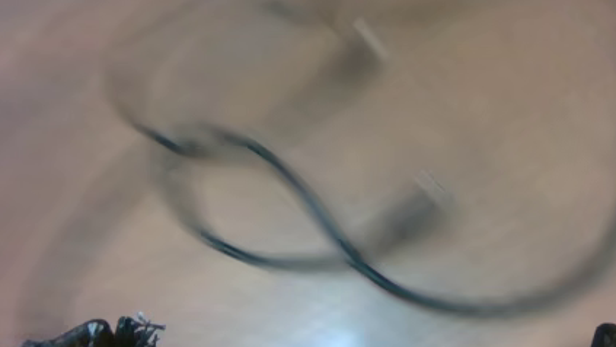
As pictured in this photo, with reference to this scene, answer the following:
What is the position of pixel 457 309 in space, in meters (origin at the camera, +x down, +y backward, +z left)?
(0.066, -0.222, -0.073)

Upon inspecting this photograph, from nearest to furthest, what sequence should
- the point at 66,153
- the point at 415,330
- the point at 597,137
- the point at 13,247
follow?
the point at 415,330, the point at 597,137, the point at 13,247, the point at 66,153

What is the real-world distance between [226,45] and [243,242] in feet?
0.491

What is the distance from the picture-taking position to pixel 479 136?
0.861 feet

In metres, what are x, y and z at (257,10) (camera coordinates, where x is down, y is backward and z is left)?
(-0.119, -0.351, 0.036)

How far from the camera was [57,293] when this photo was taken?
0.917 feet

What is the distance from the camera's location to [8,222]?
12.28 inches

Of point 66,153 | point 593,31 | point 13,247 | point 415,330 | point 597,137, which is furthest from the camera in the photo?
point 66,153

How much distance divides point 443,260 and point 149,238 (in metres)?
0.166

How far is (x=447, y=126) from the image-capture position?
270mm

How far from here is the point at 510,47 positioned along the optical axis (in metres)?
0.285

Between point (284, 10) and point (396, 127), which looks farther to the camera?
point (284, 10)

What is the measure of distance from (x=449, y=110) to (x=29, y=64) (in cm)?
31.4

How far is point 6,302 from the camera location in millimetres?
285

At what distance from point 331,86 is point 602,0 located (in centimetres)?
18.5

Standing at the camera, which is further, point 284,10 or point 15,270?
point 284,10

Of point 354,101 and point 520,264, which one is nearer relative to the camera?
point 520,264

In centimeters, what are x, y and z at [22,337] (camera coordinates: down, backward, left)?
(8.9, -27.2, 15.3)

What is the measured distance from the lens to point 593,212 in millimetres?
227

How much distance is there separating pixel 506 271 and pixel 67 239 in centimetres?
24.9

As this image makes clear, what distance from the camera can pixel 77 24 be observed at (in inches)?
15.32

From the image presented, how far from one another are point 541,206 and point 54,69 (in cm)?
34.9

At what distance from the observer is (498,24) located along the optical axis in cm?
29.5
